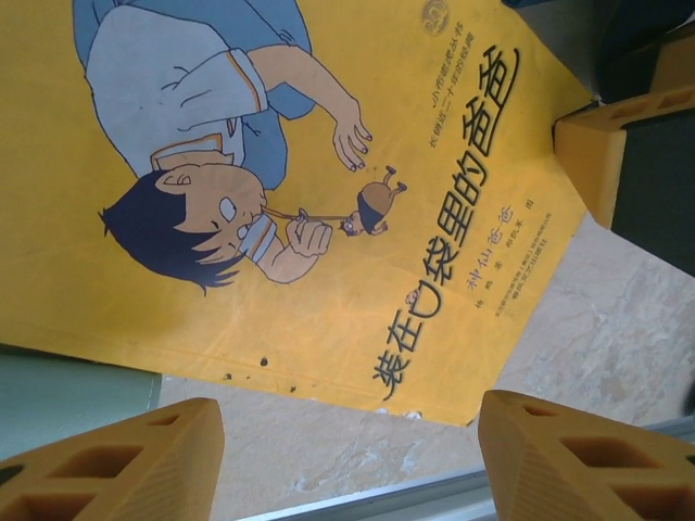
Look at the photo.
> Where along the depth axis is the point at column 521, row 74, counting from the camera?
From the viewpoint of this photo, the point at column 521, row 74 is 0.141 m away.
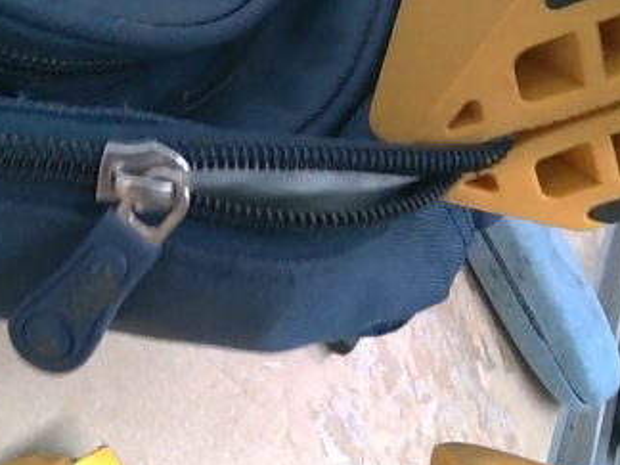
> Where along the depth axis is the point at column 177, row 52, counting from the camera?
From the viewpoint of this photo, the point at column 177, row 52 is 0.140 m away.
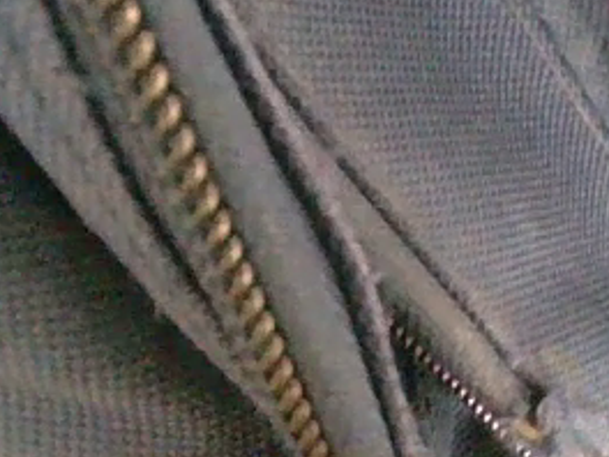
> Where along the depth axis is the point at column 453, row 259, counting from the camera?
From the viewpoint of this photo, the point at column 453, row 259 is 0.084 m away.
